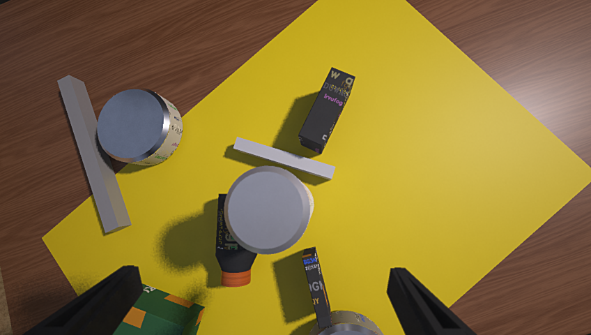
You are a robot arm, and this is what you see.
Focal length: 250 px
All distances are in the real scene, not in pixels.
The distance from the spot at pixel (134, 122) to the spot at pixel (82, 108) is 8.9 centimetres.
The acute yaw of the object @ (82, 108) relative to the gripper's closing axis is 65°.
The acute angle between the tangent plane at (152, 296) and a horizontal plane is 90°.
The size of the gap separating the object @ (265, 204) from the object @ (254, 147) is 1.2 centimetres.
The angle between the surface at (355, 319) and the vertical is 0°.
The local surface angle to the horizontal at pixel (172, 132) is 90°.
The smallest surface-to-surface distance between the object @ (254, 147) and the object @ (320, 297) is 7.4 centimetres.
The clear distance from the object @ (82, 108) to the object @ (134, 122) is 1.8 centimetres.
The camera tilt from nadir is 9°.
